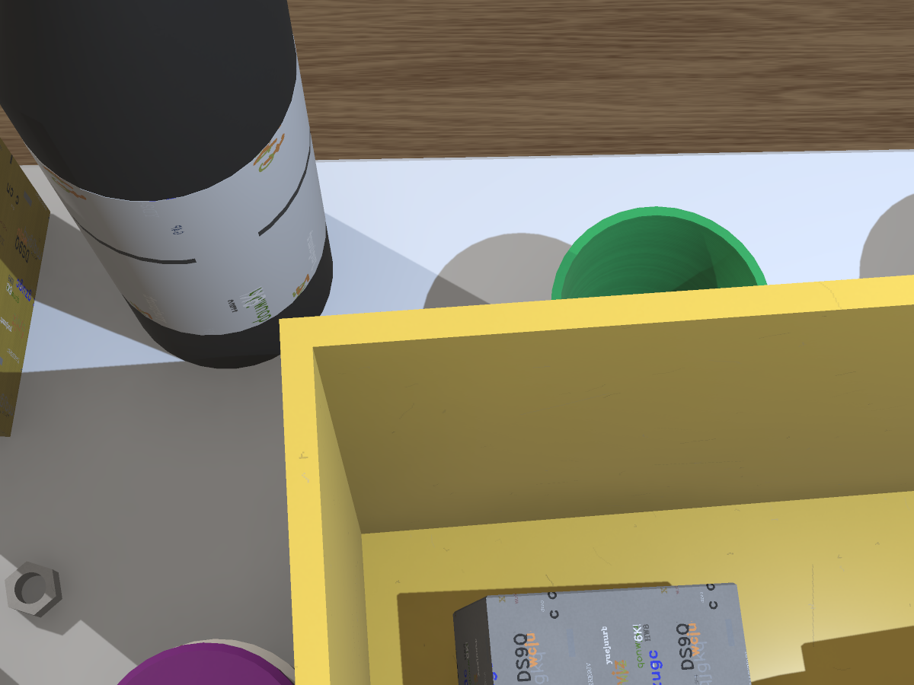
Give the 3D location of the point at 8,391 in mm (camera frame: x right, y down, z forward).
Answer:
(-157, 17, 459)

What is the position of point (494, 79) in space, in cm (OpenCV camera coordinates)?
(4.4, -30.7, 152.8)

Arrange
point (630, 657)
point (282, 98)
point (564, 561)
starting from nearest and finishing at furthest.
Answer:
1. point (282, 98)
2. point (630, 657)
3. point (564, 561)

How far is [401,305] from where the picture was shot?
0.484m

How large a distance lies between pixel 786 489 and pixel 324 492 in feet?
0.768

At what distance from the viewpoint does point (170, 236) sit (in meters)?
0.355

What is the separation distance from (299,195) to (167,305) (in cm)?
6.1

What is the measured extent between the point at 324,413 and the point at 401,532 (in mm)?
191

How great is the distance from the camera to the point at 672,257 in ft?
1.408

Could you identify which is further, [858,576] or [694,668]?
[858,576]

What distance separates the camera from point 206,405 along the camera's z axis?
1.545 feet

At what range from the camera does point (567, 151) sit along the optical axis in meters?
1.503

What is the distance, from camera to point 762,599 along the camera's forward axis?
0.452 meters

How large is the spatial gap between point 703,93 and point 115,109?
4.305ft

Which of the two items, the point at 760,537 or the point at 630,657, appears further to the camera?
the point at 760,537

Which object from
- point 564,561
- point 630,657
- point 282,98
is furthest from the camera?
point 564,561

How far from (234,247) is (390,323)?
0.136 metres

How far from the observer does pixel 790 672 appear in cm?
44.5

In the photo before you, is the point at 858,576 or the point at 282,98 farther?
the point at 858,576

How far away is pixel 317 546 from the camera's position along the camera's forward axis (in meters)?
0.237

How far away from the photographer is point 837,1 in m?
1.573

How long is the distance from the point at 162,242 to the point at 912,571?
0.280 metres

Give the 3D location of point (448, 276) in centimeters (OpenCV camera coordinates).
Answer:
(-0.3, -2.5, 48.8)
